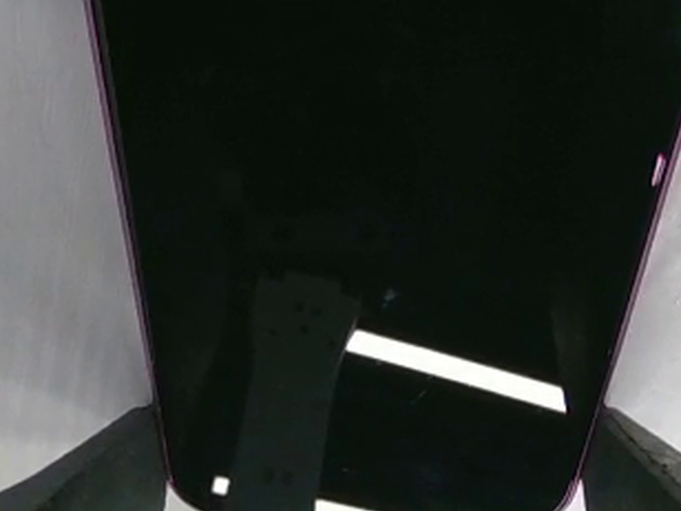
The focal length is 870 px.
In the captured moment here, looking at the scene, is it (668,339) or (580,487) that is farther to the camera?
(580,487)

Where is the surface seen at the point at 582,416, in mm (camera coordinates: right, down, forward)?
(39, 26, 136)

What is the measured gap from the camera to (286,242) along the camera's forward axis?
0.12 m

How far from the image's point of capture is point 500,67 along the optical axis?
0.10m

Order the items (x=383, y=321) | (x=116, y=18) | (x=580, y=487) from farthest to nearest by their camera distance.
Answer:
1. (x=580, y=487)
2. (x=383, y=321)
3. (x=116, y=18)

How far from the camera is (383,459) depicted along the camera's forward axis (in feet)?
0.46

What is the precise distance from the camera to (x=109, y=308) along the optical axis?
5.21 inches

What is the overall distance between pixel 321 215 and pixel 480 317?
1.09 inches

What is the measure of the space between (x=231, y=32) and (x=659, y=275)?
0.230 ft

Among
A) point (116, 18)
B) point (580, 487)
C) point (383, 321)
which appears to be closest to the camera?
point (116, 18)

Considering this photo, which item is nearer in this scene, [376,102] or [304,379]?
[376,102]

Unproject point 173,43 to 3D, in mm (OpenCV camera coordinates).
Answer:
(-19, -24, 102)

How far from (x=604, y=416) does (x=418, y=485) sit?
0.03 meters

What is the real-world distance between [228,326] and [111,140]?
0.03 m

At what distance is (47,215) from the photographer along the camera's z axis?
12.4 cm

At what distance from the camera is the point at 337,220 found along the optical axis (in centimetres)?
11.5

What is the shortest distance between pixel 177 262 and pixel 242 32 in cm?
3.4

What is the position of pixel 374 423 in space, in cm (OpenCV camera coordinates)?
(0.5, 2.7, 13.6)

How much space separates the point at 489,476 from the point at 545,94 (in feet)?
0.22

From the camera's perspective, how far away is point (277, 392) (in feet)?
0.43

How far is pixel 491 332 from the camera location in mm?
125

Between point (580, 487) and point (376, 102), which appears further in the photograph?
point (580, 487)

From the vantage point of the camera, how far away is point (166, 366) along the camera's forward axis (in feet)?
0.43
